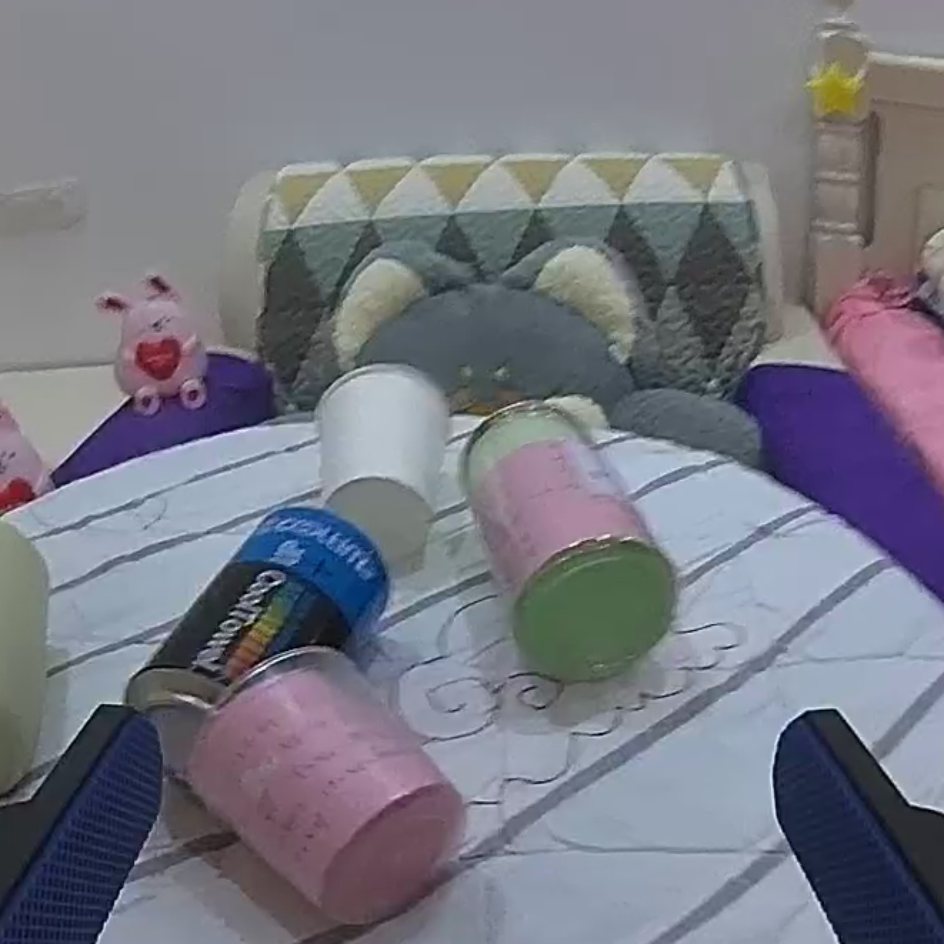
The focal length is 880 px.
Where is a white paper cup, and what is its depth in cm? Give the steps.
Location: (377, 413)
Edges: (322, 459), (439, 476)
Apparent size = sqrt((439 - 322)**2 + (476 - 459)**2) = 118 px
True size ~ 5.7 cm
Distance = focal length * true size / apparent size = 880 * 5.7 / 118 = 42.5 cm
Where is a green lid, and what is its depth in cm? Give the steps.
Location: (600, 606)
Edges: (513, 627), (674, 595)
Apparent size = sqrt((674 - 513)**2 + (627 - 595)**2) = 164 px
True size ~ 6.2 cm
Distance = focal length * true size / apparent size = 880 * 6.2 / 164 = 33.3 cm
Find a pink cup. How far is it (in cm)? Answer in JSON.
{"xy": [322, 780], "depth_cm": 23.3}
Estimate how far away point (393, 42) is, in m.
1.142
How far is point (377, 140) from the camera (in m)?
1.220
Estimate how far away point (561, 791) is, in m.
0.285
